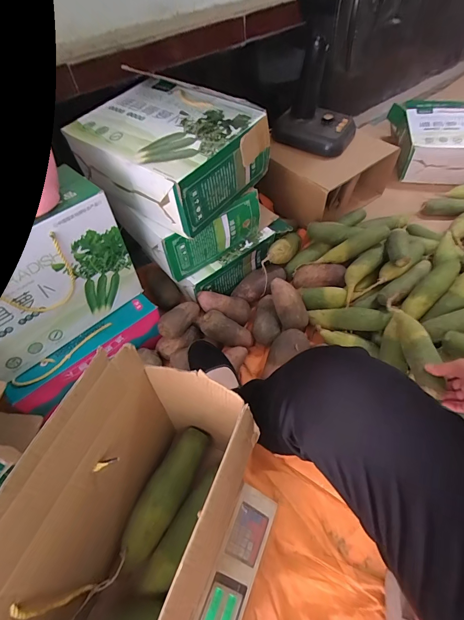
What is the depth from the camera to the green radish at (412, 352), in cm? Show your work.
Opposite edges: (402, 310), (435, 398)
Actual size across the line of sight ≈ 19.2 cm
Size in pixels = √((435 − 402)² + (398 − 310)²) = 94 px
Focal length ≈ 320 px
Depth = focal length × actual size / size in pixels = 320 × 19.2 / 94 = 65.4 cm
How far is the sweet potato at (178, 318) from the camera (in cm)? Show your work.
Opposite edges: (195, 302), (161, 336)
Actual size across the line of sight ≈ 11.5 cm
Size in pixels = √((195 − 161)² + (336 − 302)²) = 48 px
Depth = focal length × actual size / size in pixels = 320 × 11.5 / 48 = 76.7 cm
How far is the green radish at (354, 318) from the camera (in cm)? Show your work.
Opposite edges: (308, 316), (389, 319)
Actual size across the line of sight ≈ 19.7 cm
Size in pixels = √((389 − 308)² + (319 − 316)²) = 81 px
Depth = focal length × actual size / size in pixels = 320 × 19.7 / 81 = 77.8 cm
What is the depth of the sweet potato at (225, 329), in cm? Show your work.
Opposite edges: (199, 317), (250, 347)
Actual size across the line of sight ≈ 14.5 cm
Size in pixels = √((250 − 199)² + (347 − 317)²) = 59 px
Depth = focal length × actual size / size in pixels = 320 × 14.5 / 59 = 78.6 cm
